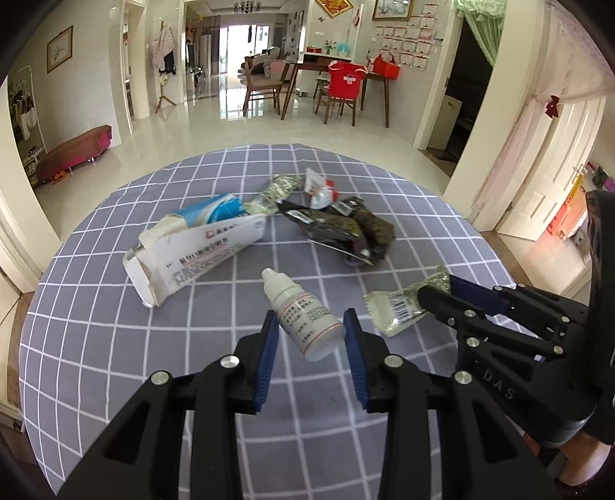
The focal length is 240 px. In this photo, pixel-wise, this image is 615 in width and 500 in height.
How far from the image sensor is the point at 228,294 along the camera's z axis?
0.525 ft

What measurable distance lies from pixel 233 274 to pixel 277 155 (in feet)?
0.650

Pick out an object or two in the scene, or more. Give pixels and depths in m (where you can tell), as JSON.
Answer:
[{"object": "red-and-white wrapper", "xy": [321, 190], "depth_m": 0.215}, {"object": "grey checked tablecloth", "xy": [96, 346]}, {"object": "patterned sachet", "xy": [275, 192], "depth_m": 0.229}]

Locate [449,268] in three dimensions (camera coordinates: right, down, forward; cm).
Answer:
(13.4, 1.1, 19.9)

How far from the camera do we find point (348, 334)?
0.320ft

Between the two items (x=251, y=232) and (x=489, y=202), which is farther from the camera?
(x=489, y=202)

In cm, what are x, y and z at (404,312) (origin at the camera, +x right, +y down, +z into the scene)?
(6.4, 3.7, 14.6)

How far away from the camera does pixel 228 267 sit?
0.175 meters

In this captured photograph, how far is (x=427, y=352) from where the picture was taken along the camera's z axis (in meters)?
0.143

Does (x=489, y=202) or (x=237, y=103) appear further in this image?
(x=237, y=103)

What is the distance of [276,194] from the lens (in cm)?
22.9

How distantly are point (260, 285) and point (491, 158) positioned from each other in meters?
1.724

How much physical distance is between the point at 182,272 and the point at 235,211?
74mm

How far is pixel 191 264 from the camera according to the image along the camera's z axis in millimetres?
159

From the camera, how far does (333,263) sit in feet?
0.617

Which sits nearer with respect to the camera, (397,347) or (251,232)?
(397,347)

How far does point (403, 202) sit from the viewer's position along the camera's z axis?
0.259 meters

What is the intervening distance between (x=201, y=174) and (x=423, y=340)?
28.7 centimetres
